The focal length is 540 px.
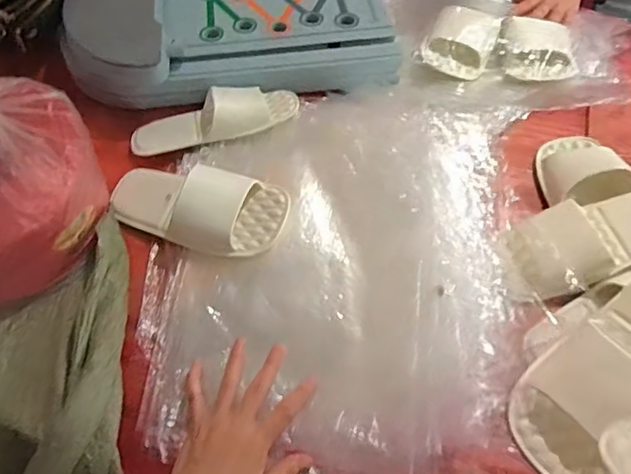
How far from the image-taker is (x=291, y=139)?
2.374 feet

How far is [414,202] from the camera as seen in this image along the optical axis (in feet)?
2.011

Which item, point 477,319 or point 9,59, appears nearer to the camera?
point 477,319

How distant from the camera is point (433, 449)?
55.0cm

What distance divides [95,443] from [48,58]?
0.604 m

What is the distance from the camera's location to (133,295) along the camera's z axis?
624 millimetres

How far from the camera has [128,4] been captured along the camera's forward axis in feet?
2.906

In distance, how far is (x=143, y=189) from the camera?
2.334 ft

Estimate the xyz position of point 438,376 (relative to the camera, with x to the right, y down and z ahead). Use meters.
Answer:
(0.119, 0.137, 0.571)

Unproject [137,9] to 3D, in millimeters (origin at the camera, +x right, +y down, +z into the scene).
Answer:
(-319, -407, 909)

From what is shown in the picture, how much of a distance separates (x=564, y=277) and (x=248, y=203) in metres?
0.363

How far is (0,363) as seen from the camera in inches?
23.02

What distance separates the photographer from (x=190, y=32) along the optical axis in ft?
2.568

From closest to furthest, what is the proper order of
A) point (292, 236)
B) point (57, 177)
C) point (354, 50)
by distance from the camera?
1. point (57, 177)
2. point (292, 236)
3. point (354, 50)

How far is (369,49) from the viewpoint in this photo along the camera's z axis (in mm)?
815

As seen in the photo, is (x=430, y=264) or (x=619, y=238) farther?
(x=619, y=238)

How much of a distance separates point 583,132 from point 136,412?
68.9 cm

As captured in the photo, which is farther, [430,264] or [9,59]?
[9,59]

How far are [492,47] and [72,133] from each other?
23.85 inches

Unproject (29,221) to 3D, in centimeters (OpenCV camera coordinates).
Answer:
(-31.2, -1.6, 55.8)

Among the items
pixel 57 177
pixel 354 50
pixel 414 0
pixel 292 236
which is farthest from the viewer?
pixel 414 0

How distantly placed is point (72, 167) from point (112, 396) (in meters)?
0.253

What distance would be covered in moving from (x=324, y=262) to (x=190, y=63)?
1.167ft
